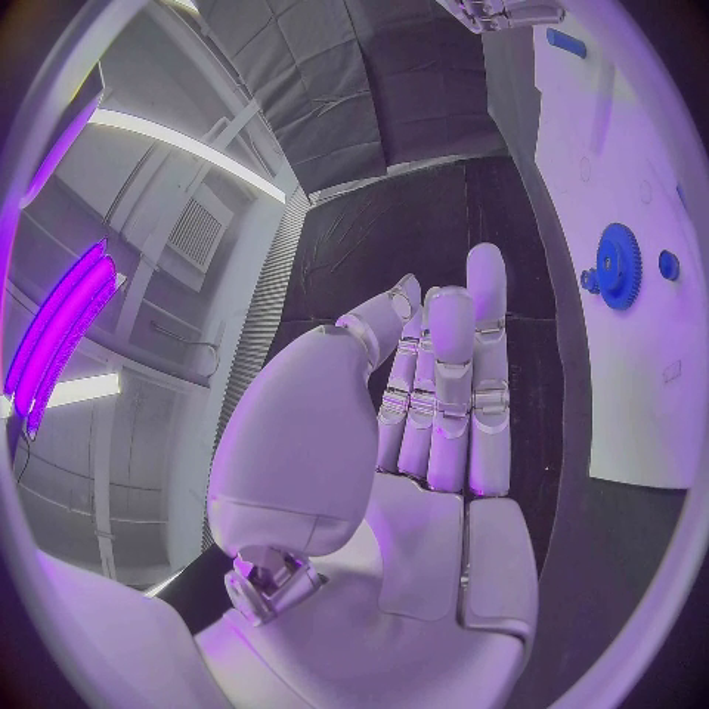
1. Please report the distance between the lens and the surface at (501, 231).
Looks like 65 cm.
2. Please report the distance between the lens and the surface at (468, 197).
Looks like 75 cm.
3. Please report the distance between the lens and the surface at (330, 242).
Looks like 114 cm.
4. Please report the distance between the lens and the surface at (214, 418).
Looks like 133 cm.
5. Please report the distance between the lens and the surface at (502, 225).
Looks like 65 cm.
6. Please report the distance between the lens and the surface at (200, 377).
Looks like 147 cm.
